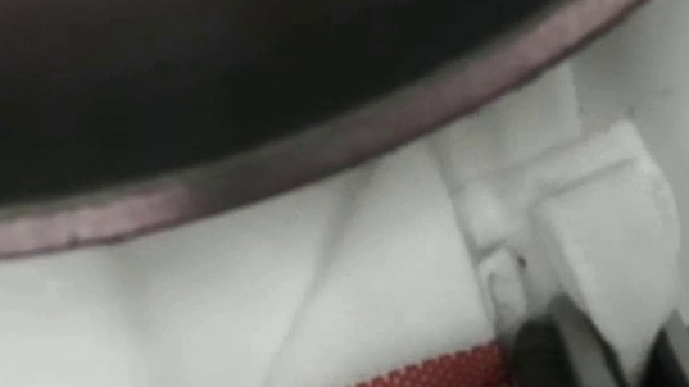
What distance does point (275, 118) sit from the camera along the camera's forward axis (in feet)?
0.394

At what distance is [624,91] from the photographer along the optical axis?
17.2 centimetres

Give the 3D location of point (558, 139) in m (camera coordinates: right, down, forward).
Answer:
(0.038, -0.010, 0.167)

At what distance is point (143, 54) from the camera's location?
5.93 inches

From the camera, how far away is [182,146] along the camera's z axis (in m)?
0.120

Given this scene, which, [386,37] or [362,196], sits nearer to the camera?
[386,37]

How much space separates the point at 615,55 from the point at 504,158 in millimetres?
30

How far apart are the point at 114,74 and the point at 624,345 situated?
91mm

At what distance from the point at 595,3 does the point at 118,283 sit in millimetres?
98

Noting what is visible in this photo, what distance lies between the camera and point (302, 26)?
0.479 ft

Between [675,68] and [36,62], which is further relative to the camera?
[675,68]

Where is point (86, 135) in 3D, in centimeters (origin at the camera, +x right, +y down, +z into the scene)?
(-3.5, -0.8, 13.3)

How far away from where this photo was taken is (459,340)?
161 mm

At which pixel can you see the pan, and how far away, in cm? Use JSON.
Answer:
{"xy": [167, 42], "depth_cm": 15.2}

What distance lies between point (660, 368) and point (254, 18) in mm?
84

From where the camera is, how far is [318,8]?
0.486 ft

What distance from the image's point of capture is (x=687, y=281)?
6.90 inches
